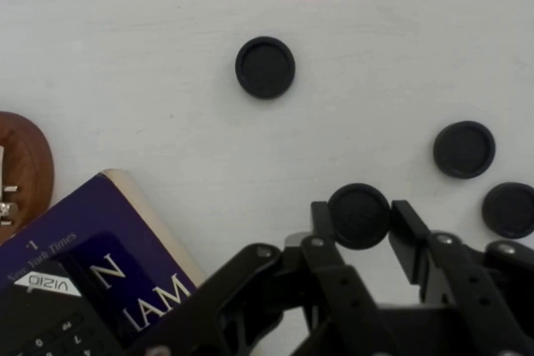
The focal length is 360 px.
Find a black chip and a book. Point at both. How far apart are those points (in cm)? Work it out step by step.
Black chip: pixel (264, 63), depth ≈ 18.7 cm
Book: pixel (102, 230), depth ≈ 17.2 cm
Difference across the image ≈ 11.3 cm
Depth difference = 18.7 - 17.2 = 1.5 cm
Distance = √(difference across the image² + depth difference²) = √(11.3² + 1.5²) = 11.4 cm
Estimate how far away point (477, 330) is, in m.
0.08
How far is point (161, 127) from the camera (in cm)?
19.5
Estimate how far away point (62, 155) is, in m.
0.20
